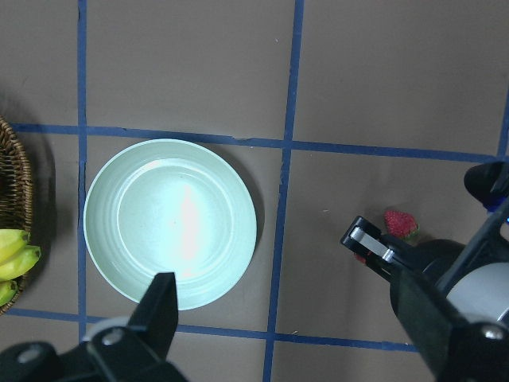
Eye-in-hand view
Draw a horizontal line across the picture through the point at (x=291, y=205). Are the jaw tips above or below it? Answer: Below
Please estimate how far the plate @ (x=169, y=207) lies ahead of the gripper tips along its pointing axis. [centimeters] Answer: 26.9 centimeters
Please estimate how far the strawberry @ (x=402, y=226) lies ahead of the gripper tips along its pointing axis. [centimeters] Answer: 24.3 centimeters
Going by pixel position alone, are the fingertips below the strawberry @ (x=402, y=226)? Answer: Yes
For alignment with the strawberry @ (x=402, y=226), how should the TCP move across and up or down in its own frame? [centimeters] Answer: 13.6 centimeters right, 5.1 centimeters down
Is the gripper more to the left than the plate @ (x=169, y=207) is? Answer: No
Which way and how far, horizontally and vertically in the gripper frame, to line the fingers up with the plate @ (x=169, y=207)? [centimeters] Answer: 12.4 centimeters left, 3.8 centimeters down
